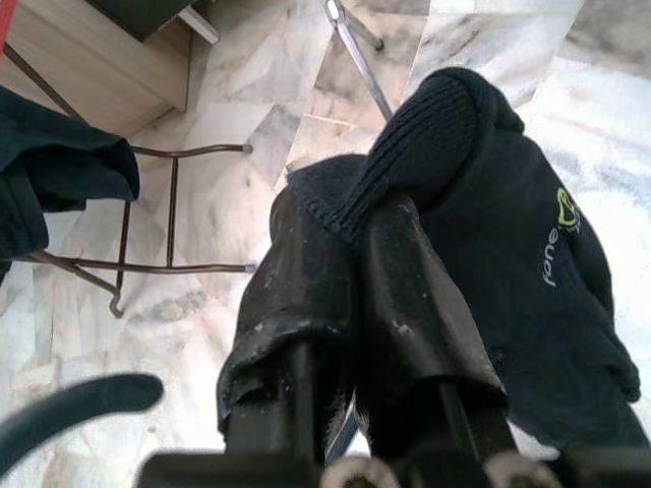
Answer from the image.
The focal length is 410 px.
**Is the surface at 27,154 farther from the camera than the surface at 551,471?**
yes

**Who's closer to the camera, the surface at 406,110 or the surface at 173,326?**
surface at 406,110

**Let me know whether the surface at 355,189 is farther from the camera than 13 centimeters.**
no

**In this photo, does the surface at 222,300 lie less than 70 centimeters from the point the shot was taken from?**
no

